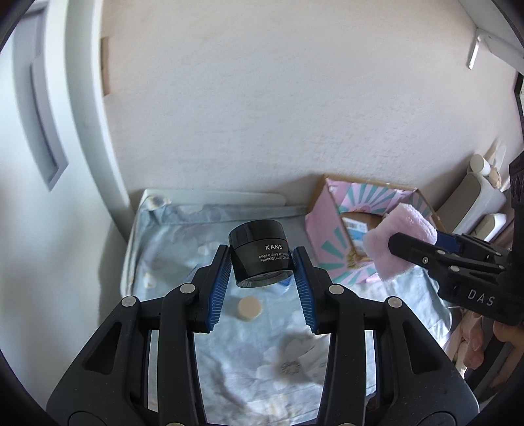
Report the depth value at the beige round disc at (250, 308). 25.7 centimeters
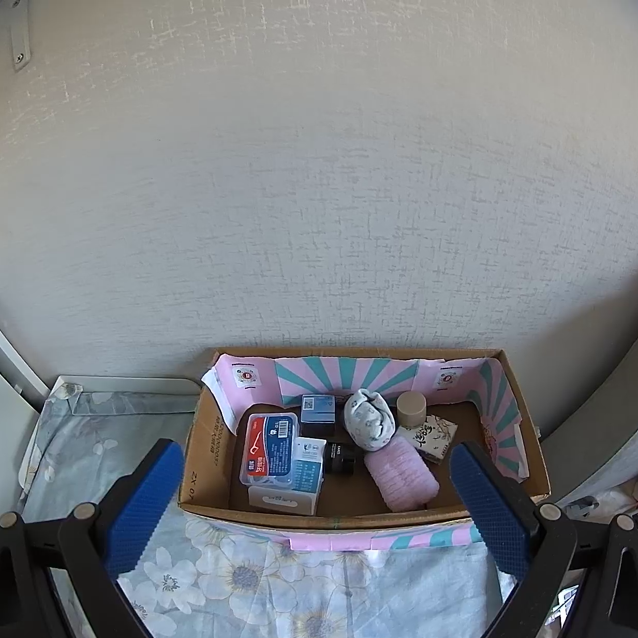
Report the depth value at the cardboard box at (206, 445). 26.8 centimeters
